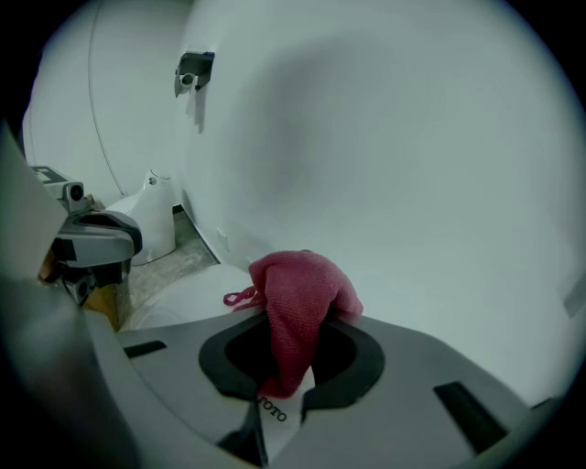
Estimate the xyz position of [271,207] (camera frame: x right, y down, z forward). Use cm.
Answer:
(-5.4, -6.3, 30.3)

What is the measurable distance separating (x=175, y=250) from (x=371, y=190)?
1.337m

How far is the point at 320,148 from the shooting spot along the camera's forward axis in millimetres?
181

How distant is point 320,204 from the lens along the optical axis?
219 mm

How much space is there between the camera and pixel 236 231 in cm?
47.5

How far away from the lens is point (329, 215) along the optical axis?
21.7cm

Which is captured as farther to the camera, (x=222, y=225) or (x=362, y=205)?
(x=222, y=225)

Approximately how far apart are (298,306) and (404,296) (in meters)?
0.202

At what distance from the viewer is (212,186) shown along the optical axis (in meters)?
0.489

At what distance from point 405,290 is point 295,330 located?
19.8 centimetres

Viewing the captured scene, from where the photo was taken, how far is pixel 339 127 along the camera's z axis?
0.152m

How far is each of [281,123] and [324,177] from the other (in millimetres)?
129

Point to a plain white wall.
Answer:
(412, 138)

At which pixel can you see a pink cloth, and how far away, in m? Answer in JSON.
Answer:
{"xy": [298, 302], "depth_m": 0.079}

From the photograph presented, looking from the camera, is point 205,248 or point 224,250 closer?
point 224,250

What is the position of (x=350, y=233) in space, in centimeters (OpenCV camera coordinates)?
(8.4, -0.4, 20.4)

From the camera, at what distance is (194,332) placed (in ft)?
0.162

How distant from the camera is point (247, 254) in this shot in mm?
481
